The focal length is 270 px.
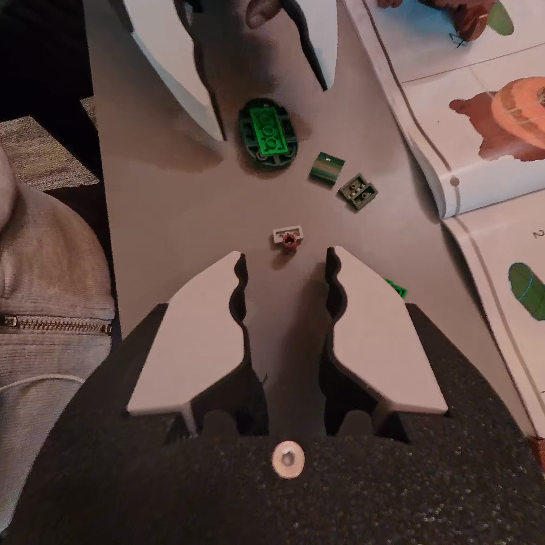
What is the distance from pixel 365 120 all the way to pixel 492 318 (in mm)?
135

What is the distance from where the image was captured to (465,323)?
134mm

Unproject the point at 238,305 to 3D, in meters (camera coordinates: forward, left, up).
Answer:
(0.101, 0.012, -0.012)

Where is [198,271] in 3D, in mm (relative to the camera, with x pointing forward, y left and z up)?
(155, 41, 1)

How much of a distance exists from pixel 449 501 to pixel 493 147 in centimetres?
17.2

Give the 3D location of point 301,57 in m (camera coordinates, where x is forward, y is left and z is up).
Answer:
(0.178, -0.020, 0.142)

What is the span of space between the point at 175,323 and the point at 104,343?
16.9 centimetres

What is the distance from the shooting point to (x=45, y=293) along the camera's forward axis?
18.8cm

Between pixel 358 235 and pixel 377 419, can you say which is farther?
pixel 358 235

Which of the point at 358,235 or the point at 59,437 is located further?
the point at 358,235

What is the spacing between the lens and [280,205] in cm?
15.8

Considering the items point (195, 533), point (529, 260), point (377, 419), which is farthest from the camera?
point (529, 260)

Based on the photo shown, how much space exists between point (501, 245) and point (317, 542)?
0.163 metres

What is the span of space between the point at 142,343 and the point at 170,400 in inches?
0.88

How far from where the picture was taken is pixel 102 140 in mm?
178

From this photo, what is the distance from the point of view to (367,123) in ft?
0.536

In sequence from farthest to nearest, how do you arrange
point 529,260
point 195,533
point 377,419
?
point 529,260, point 377,419, point 195,533

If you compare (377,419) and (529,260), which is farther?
(529,260)

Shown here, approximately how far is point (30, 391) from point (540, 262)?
30.6 cm

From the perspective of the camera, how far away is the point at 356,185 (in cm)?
15.5

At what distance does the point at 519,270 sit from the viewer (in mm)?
134

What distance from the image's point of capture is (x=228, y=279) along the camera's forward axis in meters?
0.104

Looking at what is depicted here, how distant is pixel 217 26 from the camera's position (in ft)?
0.620
